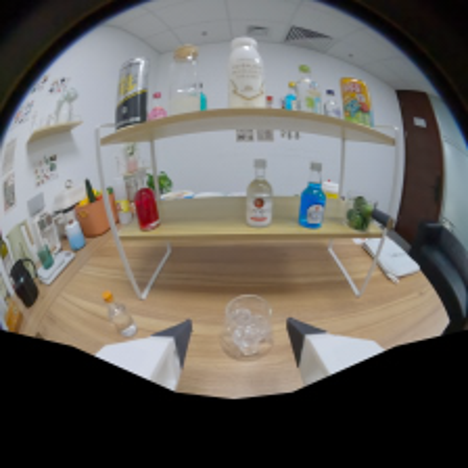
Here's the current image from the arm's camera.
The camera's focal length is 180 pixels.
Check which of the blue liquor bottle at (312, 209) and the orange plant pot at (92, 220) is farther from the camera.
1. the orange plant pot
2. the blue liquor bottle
1
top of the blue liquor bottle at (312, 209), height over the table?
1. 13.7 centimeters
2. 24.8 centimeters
2
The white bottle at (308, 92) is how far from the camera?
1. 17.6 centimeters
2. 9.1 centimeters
1
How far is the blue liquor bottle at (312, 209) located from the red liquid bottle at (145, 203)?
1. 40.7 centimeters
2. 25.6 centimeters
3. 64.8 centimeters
2
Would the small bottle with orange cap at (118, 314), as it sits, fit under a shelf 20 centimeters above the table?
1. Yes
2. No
1
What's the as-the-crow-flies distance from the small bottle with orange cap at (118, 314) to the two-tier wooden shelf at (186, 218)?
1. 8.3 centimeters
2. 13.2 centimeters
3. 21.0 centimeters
3
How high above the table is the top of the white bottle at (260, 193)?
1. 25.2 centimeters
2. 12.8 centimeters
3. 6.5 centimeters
1
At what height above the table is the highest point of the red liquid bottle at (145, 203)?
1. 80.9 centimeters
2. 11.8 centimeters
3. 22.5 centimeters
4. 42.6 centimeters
3
